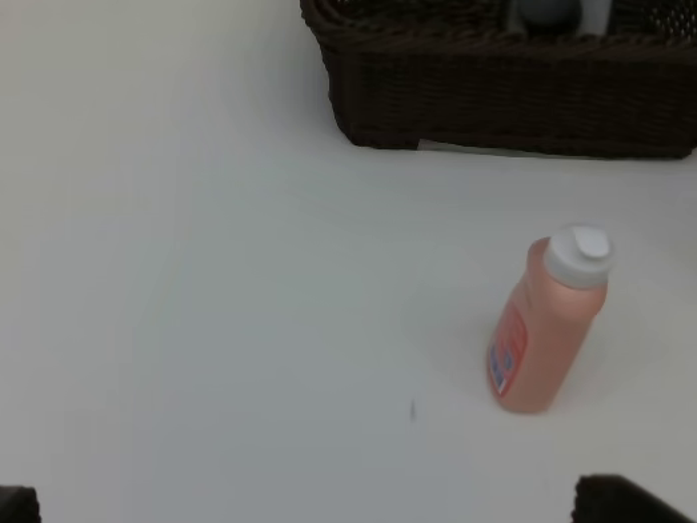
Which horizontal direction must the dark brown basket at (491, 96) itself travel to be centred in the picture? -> left
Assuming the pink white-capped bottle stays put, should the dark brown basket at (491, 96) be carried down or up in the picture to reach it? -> down
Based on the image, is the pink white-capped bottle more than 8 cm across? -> No
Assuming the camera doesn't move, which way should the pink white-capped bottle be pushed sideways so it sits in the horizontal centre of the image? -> left
